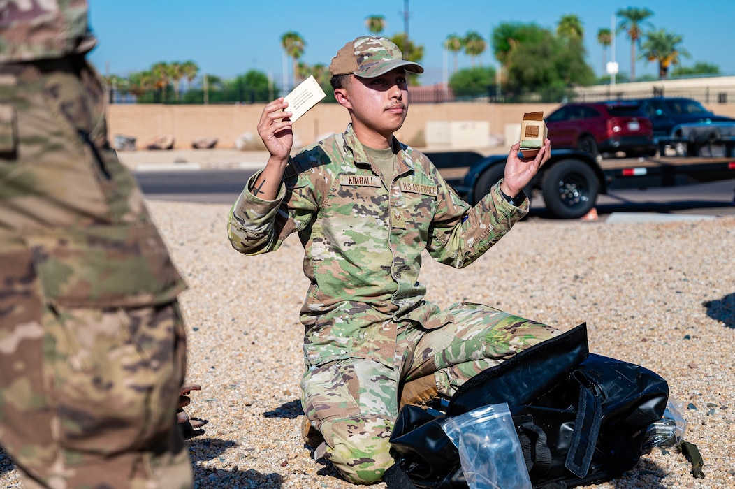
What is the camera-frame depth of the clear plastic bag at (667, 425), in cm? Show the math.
Edge pixels: (677, 403), (644, 448)
Actual span across the view ≈ 23.8 cm
Apparent span = √((677 − 644)² + (448 − 403)²) = 56 px
Focal length ≈ 810 px
Depth = focal length × actual span / apparent span = 810 × 23.8 / 56 = 344.2 cm
